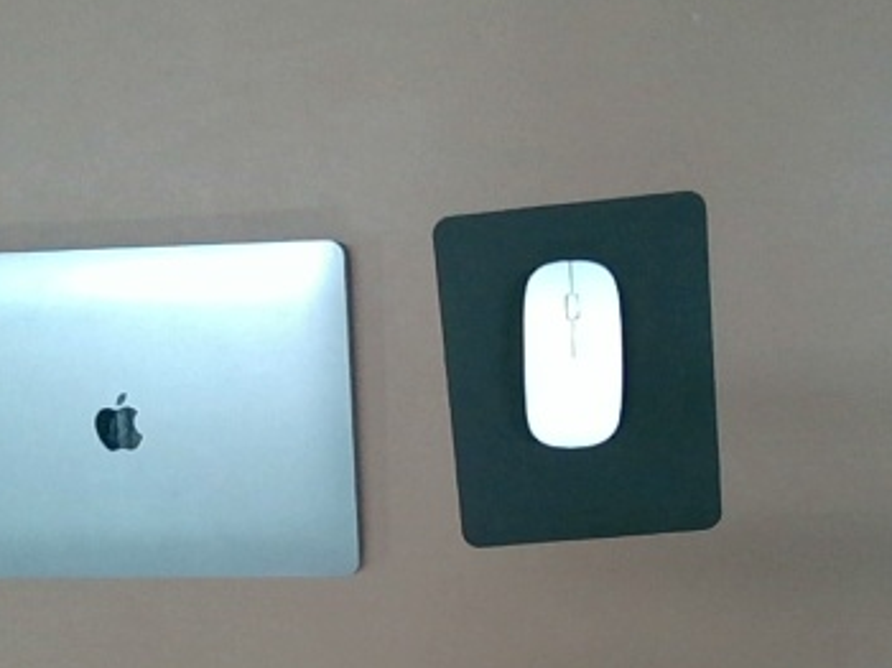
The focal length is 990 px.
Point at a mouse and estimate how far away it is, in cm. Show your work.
Location: (572, 355)
Edge pixels: (573, 261), (573, 447)
Size in the image = 447 - 261 = 186 px
Real size ≈ 11.1 cm
Depth = focal length · real size / size in the image = 990 · 11.1 / 186 = 59.1 cm
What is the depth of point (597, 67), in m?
0.581
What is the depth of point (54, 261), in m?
0.616
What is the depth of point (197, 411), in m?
0.626
